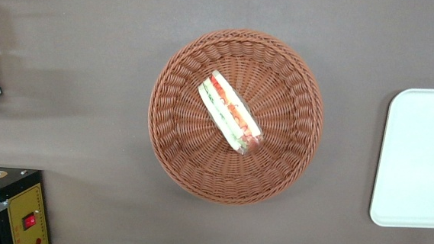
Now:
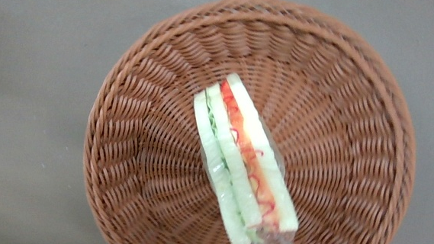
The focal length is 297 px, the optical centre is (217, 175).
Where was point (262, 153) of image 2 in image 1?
[237, 105]
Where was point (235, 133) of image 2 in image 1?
[223, 100]
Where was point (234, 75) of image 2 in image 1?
[215, 71]
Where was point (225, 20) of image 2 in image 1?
[203, 46]
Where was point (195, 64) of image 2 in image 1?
[194, 70]
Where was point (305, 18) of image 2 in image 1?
[243, 34]
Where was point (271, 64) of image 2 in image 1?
[233, 59]
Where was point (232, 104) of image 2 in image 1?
[218, 86]
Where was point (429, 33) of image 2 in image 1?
[315, 18]
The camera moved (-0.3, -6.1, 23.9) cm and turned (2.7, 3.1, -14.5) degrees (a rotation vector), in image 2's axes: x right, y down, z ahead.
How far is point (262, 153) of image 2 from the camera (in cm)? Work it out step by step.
In image 1: (237, 105)
Lens distortion: small
Corrected for the turn = (237, 105) rotated by (-2.7, -3.1, 14.5) degrees = (236, 125)
Shift in y = 125 - 153 = -28 px
Pixels from centre = 125 - 175 = -50 px
Depth = (focal length * move down - pixels from centre * move ahead) / shift = (297 * (-6.1) - (-50) * 23.9) / (-28) = (-1811.7 - (-1195)) / (-28) = -616.7 / (-28) = 22.0 cm
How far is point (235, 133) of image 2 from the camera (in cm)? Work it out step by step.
In image 1: (223, 100)
Lens distortion: small
Corrected for the turn = (223, 100) rotated by (-2.7, -3.1, 14.5) degrees = (224, 116)
Shift in y = 116 - 133 = -17 px
Pixels from centre = 116 - 175 = -59 px
Depth = (focal length * move down - pixels from centre * move ahead) / shift = (297 * (-6.1) - (-59) * 23.9) / (-17) = (-1811.7 - (-1410.1)) / (-17) = -401.6 / (-17) = 23.6 cm
